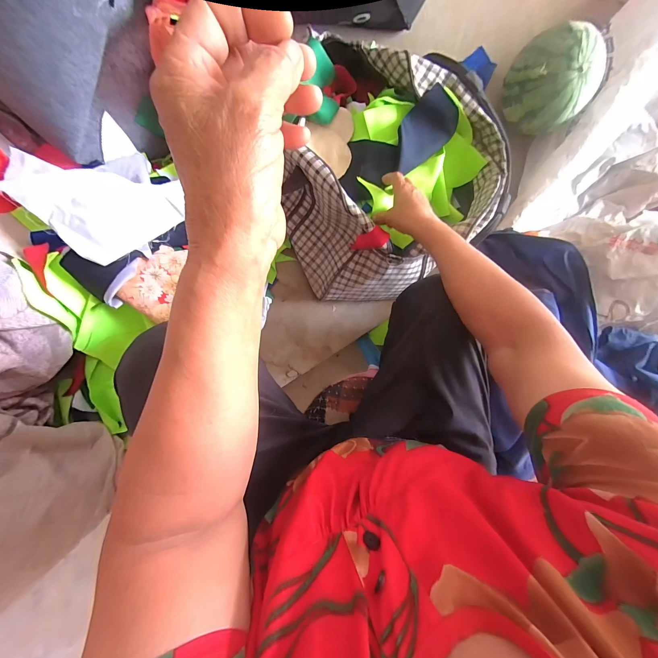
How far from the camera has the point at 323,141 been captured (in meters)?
0.52

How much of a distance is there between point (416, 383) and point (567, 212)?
2.339ft

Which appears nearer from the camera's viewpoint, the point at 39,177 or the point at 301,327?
the point at 39,177

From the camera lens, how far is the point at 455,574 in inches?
6.02

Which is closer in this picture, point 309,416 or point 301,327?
point 309,416

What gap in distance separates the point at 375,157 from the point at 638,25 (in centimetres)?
68.6

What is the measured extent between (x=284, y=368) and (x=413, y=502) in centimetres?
48.7

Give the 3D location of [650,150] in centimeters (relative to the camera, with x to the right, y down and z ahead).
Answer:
(71.6, -39.9, 63.3)

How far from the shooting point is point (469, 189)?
0.56 m

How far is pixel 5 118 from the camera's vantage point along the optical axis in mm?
410

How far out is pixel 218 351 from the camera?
161mm

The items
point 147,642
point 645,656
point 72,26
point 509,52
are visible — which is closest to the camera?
point 645,656

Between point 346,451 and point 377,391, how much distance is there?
113 millimetres

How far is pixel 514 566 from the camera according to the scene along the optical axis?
15.5cm

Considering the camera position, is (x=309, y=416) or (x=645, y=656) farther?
(x=309, y=416)

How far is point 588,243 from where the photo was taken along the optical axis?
0.55 m

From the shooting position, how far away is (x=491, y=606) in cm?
13.6

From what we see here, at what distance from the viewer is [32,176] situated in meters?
0.39

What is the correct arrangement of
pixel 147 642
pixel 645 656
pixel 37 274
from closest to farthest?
pixel 645 656, pixel 147 642, pixel 37 274

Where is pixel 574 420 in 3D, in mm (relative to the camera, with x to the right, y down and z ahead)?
(181, 68, 210)

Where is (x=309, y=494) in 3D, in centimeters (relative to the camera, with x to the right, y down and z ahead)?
(-1.6, 13.5, 23.2)

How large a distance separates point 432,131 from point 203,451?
595mm

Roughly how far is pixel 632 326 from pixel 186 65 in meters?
0.85
